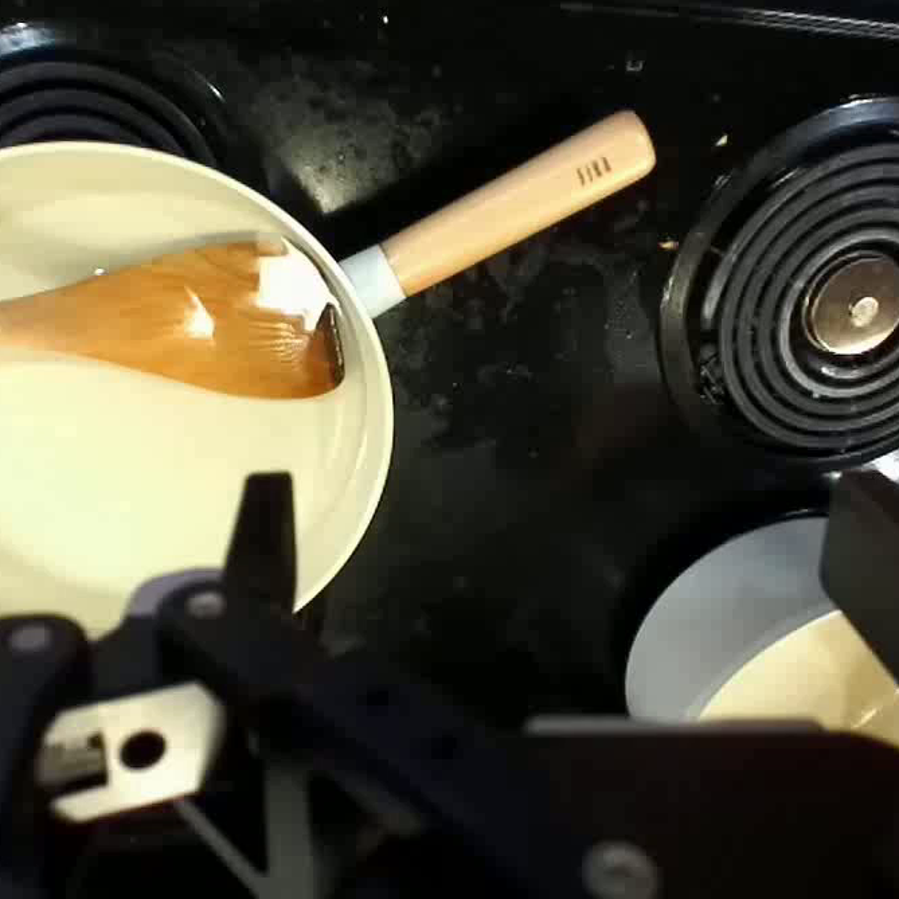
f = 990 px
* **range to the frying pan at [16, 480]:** 53.8 cm
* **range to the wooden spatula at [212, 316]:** 49.0 cm
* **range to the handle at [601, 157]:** 48.0 cm
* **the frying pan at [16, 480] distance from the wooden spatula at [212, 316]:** 15.1 cm
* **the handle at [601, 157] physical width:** 3.2 cm
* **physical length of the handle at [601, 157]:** 14.1 cm
